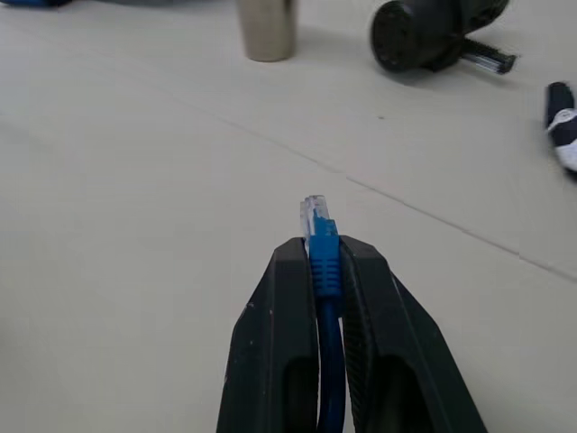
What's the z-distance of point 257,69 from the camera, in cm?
about 31.3 cm
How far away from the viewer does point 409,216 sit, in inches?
about 7.7 in
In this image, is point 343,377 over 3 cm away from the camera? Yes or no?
yes
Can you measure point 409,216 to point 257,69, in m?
about 0.198 m
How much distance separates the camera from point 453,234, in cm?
about 18.6 cm
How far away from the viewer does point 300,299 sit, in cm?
about 6.8 cm
